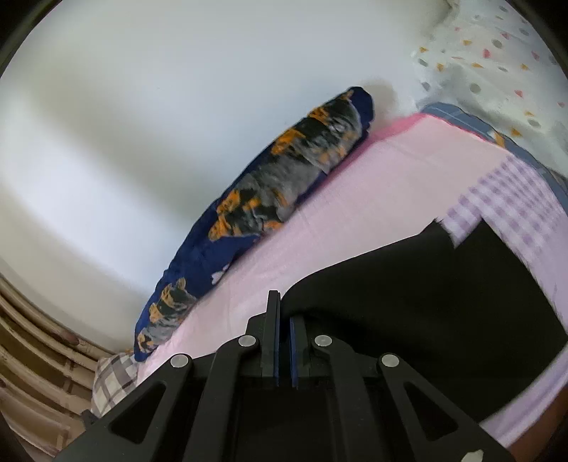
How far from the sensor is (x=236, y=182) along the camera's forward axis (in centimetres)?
44.5

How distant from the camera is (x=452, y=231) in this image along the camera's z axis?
21.1 cm

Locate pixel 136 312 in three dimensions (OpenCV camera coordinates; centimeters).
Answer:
(-60.8, 30.3, 75.1)

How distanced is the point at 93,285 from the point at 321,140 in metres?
0.93

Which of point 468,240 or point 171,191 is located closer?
point 468,240

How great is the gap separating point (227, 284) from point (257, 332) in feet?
1.44

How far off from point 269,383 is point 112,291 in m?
0.90

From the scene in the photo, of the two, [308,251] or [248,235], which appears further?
[248,235]

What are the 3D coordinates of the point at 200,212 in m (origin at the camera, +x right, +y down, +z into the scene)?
(-0.218, -0.076, 0.574)

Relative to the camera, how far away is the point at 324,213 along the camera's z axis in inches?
16.11

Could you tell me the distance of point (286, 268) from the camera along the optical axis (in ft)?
1.32

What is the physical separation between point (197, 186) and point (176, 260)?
20.0cm

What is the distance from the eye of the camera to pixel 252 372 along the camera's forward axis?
68 mm

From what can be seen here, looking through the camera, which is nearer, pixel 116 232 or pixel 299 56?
pixel 299 56

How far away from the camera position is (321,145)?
39.9cm

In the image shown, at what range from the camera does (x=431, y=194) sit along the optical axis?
0.859 ft

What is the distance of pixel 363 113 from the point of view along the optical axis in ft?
1.23
